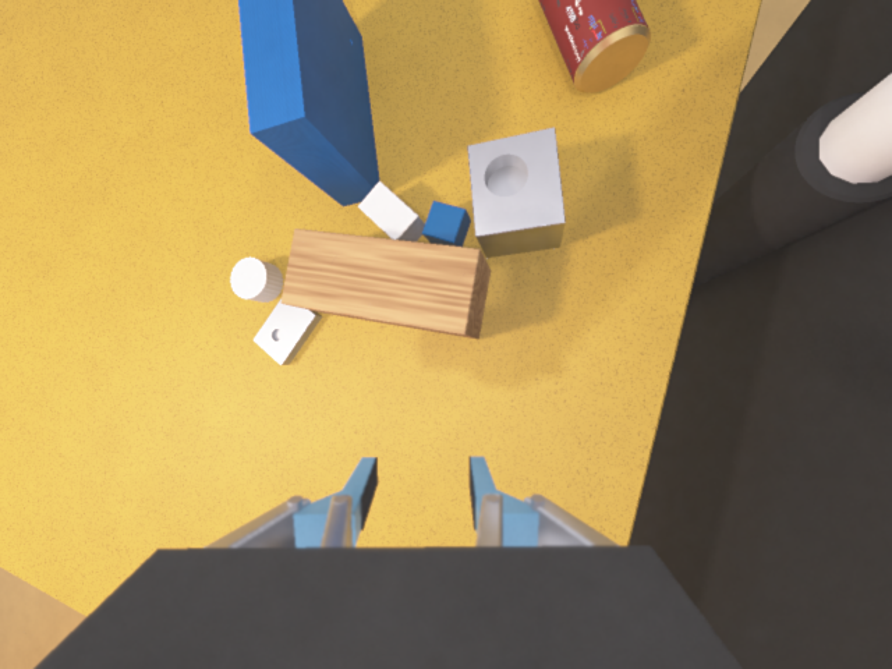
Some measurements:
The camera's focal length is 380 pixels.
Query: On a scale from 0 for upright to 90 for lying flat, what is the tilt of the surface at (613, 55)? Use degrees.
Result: 0
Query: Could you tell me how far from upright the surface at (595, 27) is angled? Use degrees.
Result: 67
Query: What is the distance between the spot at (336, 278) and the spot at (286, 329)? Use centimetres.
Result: 12.1
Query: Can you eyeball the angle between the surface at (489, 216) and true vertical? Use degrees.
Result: 90
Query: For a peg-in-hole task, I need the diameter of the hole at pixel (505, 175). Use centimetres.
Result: 3.6
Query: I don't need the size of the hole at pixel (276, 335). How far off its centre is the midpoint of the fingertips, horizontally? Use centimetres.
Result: 24.2
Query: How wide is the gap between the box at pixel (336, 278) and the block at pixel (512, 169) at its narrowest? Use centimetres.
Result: 1.2
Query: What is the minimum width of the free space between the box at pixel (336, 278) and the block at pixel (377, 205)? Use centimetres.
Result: 0.9
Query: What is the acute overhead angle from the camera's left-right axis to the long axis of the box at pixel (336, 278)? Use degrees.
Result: 10
